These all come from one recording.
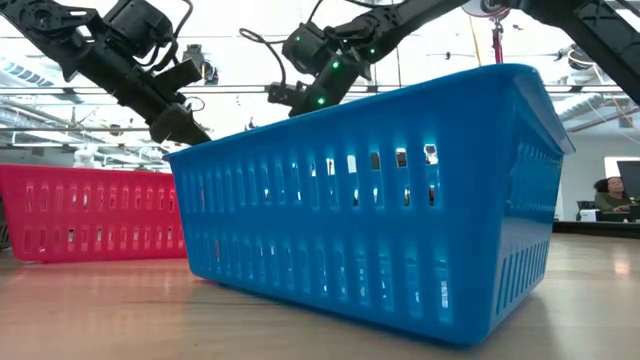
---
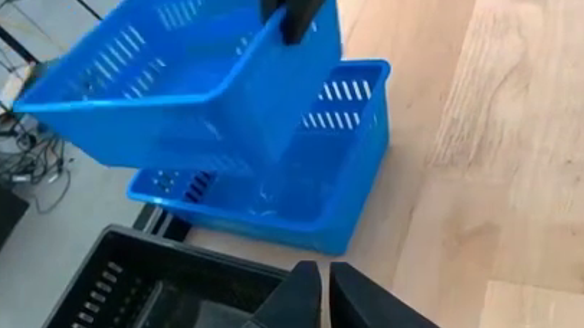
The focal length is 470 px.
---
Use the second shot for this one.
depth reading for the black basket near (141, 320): 29.1 centimetres
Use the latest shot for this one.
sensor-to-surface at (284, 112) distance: 20.2 centimetres
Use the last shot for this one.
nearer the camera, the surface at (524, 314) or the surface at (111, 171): the surface at (524, 314)
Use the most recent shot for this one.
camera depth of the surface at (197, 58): 30.1 centimetres
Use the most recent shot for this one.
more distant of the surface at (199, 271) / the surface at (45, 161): the surface at (45, 161)
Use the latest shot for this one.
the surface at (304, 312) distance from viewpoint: 7.5 centimetres
